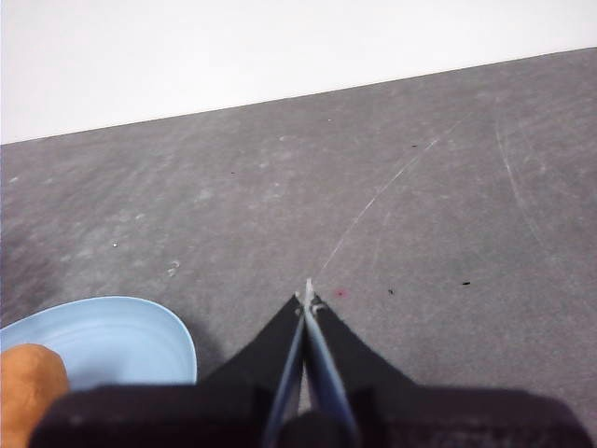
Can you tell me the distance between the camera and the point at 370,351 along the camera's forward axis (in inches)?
3.67

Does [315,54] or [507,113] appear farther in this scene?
[315,54]

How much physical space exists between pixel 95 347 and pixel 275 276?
139mm

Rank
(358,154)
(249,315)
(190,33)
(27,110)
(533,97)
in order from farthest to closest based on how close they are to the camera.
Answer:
(27,110) → (190,33) → (533,97) → (358,154) → (249,315)

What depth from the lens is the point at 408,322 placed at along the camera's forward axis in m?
0.277

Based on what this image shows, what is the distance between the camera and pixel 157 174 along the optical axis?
1.833 ft

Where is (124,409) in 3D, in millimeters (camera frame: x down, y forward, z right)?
(23, 53, -23)

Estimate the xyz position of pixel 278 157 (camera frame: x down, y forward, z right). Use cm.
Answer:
(-8.4, 53.8, -3.5)

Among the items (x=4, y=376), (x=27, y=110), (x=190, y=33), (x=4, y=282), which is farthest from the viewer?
(x=27, y=110)

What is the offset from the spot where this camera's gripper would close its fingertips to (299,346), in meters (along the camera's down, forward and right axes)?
(0.007, -0.023, -0.001)

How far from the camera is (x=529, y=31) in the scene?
2.248ft

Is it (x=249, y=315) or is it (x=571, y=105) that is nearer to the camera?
(x=249, y=315)

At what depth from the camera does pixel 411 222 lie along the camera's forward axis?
0.369m

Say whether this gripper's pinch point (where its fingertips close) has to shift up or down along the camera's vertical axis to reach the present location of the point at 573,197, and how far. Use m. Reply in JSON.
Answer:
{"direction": "up", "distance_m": 0.047}

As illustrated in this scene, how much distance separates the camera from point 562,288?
0.278m

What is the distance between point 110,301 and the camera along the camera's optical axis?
31.2cm

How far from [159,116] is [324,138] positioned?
0.380m

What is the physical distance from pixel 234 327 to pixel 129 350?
0.074m

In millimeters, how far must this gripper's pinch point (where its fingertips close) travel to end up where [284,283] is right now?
200

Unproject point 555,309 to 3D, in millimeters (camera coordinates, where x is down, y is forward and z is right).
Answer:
(54, 265, 156)

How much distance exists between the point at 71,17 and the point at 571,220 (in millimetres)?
779

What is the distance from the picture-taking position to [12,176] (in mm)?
650

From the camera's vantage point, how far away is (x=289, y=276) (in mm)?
338

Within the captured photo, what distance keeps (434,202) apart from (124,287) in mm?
286

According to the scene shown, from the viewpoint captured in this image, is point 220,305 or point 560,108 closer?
point 220,305

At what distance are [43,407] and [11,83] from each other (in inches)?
29.93

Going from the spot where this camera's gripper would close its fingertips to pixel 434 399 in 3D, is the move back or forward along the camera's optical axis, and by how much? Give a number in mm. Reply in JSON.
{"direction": "back", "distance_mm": 78}
